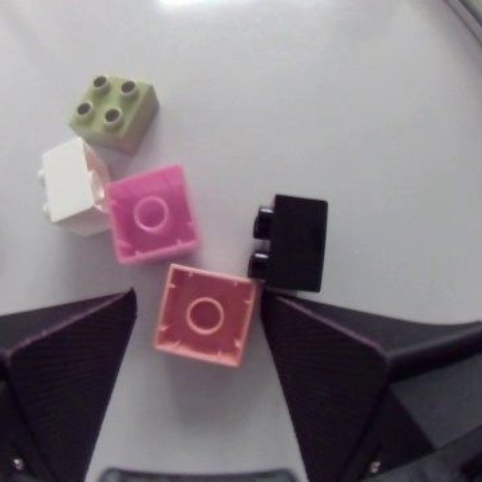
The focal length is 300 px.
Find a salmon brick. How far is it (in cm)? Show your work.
Position in the image: (205, 320)
Edge pixels: (162, 306), (250, 325)
Size in pixels = √((250 − 162)² + (325 − 306)²) = 90 px
True size ≈ 3.2 cm
Distance = focal length × true size / size in pixels = 300 × 3.2 / 90 = 10.7 cm
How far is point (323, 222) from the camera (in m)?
0.097
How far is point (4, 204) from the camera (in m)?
0.144
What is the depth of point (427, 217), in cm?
12.2
